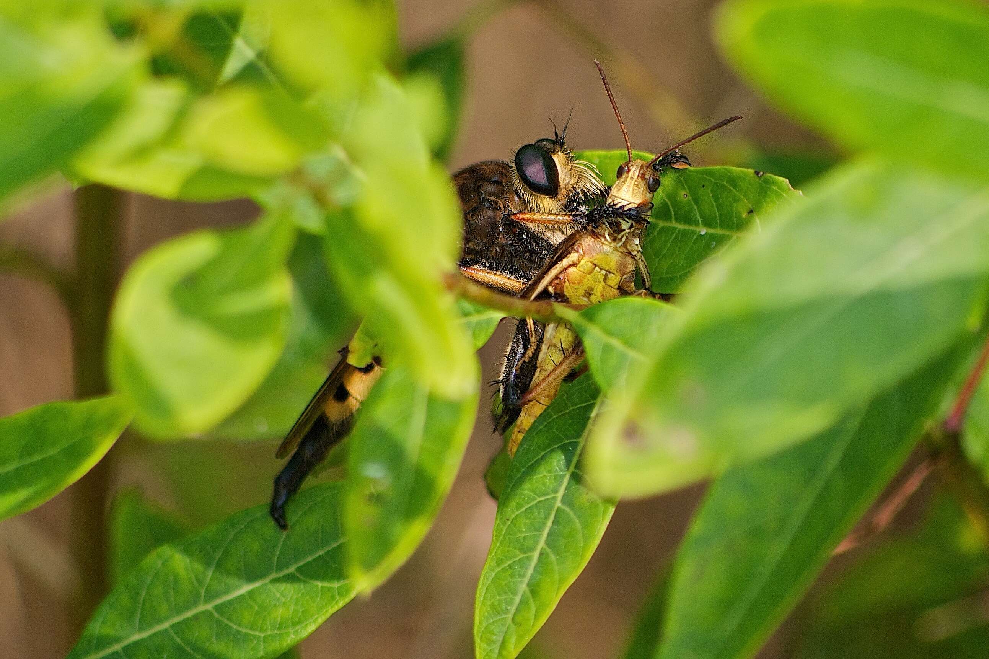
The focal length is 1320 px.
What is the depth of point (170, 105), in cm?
5.1
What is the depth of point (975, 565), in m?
0.102
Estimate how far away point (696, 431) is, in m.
0.047
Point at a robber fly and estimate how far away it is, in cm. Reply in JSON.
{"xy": [479, 262], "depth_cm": 9.2}
